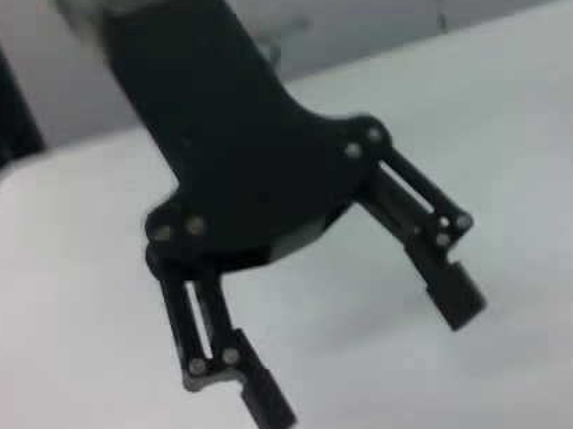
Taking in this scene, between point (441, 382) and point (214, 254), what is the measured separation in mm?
139

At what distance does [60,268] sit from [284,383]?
18.7cm

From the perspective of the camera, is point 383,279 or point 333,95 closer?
point 383,279

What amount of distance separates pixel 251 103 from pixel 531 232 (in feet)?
0.676

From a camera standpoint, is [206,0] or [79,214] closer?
[206,0]

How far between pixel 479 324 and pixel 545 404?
0.054 m

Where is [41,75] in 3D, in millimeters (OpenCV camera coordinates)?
(-217, -124, 762)

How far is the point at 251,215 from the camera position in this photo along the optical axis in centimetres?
25.8

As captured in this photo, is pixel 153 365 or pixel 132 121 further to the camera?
pixel 132 121

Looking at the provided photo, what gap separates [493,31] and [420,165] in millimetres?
184

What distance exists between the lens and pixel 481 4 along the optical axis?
728 mm

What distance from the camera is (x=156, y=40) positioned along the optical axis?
26.2 centimetres

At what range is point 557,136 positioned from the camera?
477 mm

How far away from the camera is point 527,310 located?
1.218 ft

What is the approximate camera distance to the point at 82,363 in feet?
1.402

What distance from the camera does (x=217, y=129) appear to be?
260mm

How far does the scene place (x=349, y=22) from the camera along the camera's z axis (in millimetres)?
734

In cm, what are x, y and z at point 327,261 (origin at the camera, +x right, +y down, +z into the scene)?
(2.1, 2.5, 43.8)

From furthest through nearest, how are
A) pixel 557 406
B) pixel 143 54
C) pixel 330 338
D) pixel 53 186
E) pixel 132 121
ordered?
pixel 132 121 > pixel 53 186 > pixel 330 338 > pixel 557 406 > pixel 143 54

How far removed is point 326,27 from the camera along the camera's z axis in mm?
736

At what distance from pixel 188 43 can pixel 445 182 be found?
0.791 ft

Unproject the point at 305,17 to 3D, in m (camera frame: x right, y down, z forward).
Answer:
(0.016, -0.173, 0.731)

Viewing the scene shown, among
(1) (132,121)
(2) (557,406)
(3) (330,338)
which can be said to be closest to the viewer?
(2) (557,406)
